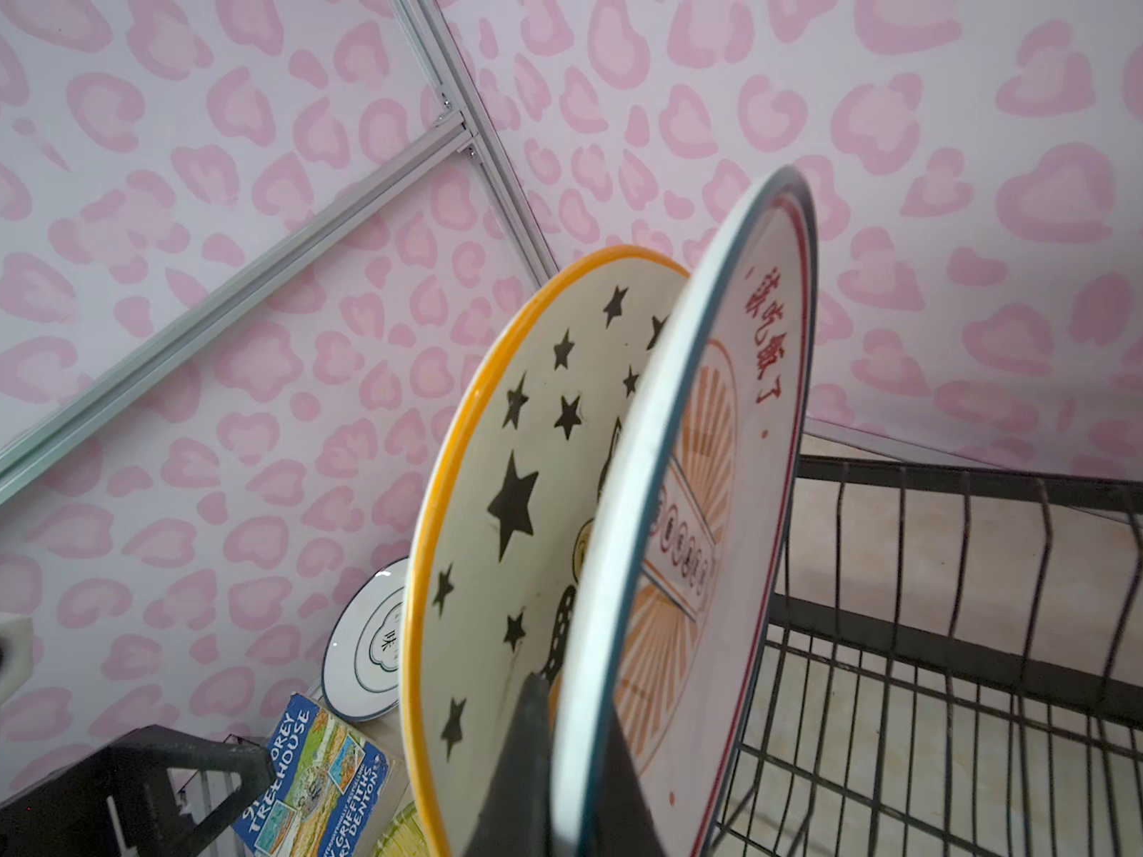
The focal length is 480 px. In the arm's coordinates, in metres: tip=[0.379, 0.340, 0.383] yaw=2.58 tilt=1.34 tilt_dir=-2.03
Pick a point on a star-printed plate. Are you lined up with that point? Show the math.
Star-printed plate: at (504, 593)
Where the gripper would land if lowered straight down: (660, 801)
Gap right in the image ≈ -0.009 m
Gap up in the image ≈ 0.022 m
Image right, in the arm's axes = (cos(yaw), sin(yaw)) = (cos(2.58), sin(2.58)) = (-0.846, 0.533)
Image up, in the arm's axes = (-sin(yaw), cos(yaw)) = (-0.533, -0.846)
Move = gap right * image right + gap up * image up = -0.009 * (-0.846, 0.533) + 0.022 * (-0.533, -0.846) = (-0.004, -0.023) m
New position = tip + move = (0.379, 0.340) + (-0.004, -0.023) = (0.375, 0.317) m
Length of the move = sqrt((-0.004)^2 + (-0.023)^2) = 0.023 m
Lined up (within 0.02 m)? 0.023 >= 0.02, so no
